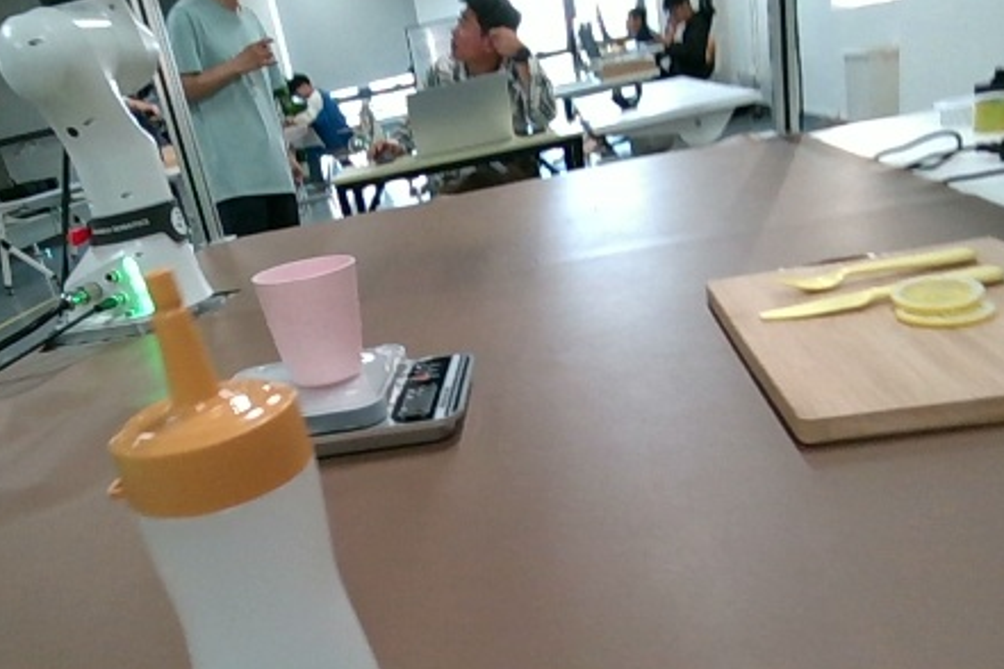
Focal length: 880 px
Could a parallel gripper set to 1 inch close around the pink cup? No
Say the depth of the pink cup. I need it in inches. Approx. 24.2 inches
